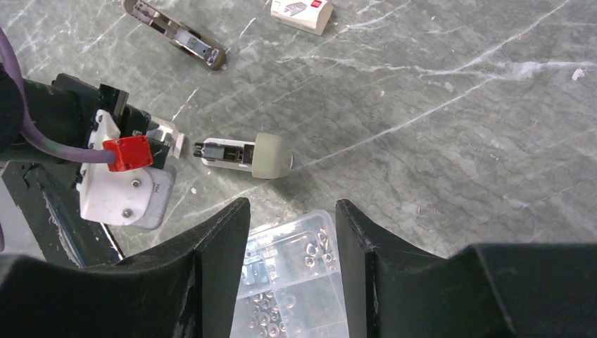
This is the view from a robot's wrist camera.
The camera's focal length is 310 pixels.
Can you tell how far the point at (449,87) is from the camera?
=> 25.4 cm
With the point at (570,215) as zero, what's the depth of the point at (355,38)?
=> 6.5 cm
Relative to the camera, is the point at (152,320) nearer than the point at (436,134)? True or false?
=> true
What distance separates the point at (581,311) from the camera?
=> 2.9 cm
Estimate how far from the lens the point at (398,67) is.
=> 27.0 cm
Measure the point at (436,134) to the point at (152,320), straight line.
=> 25.0 cm
